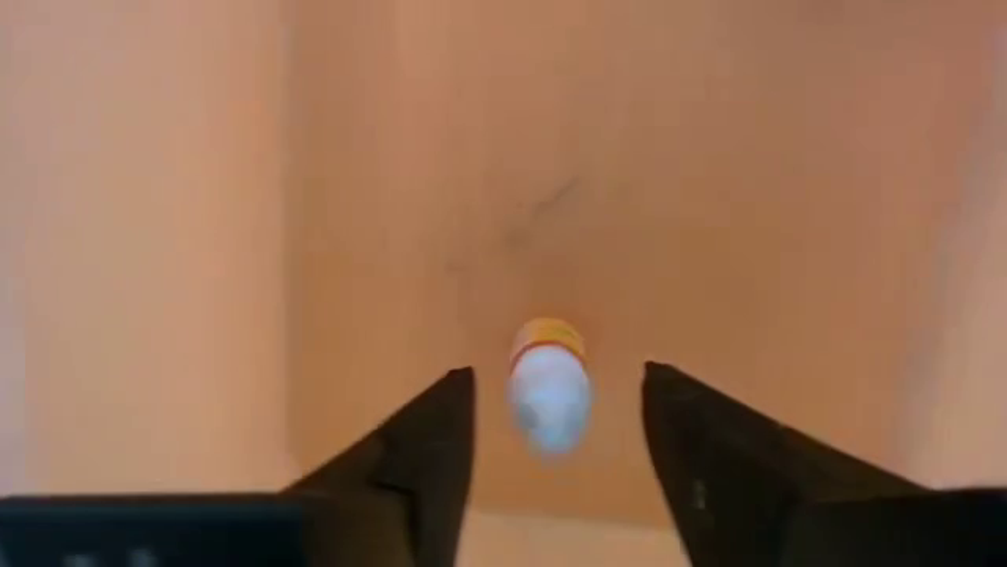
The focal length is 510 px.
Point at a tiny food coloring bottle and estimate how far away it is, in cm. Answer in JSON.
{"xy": [548, 397], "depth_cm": 9.8}
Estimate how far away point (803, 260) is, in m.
0.12
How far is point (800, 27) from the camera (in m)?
0.11
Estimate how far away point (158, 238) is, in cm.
13.3
